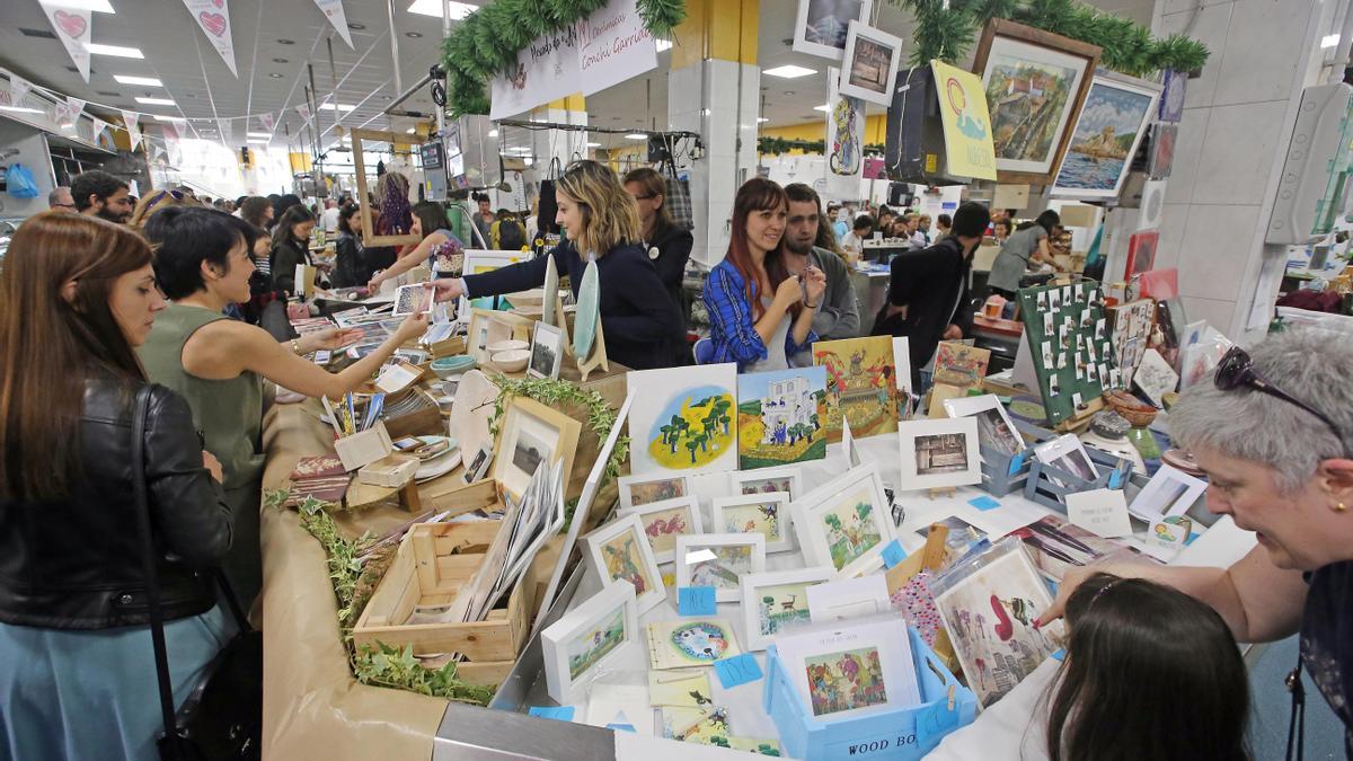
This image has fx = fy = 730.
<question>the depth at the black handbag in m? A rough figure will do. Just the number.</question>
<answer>1.7</answer>
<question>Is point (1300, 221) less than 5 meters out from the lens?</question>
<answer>yes</answer>
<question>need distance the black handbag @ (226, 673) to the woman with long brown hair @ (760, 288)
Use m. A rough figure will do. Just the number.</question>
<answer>1.9</answer>
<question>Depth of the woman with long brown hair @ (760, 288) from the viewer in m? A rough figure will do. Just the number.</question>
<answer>2.6</answer>
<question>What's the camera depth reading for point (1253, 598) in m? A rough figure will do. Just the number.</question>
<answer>1.4</answer>
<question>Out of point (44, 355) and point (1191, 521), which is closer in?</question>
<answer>point (44, 355)</answer>
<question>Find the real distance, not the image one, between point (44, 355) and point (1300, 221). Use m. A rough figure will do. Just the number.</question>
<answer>4.9</answer>
